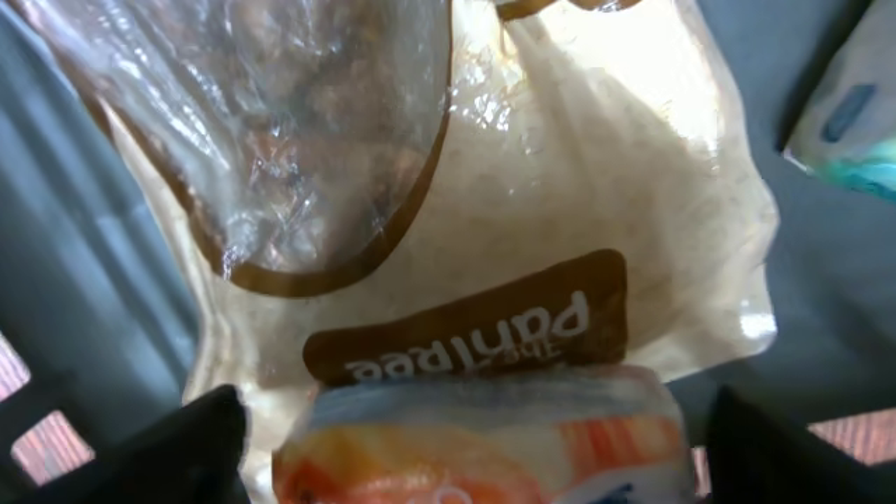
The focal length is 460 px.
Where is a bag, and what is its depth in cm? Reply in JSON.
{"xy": [452, 184], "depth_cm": 8.7}
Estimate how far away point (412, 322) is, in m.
0.097
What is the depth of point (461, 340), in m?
0.097
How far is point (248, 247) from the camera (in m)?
0.103
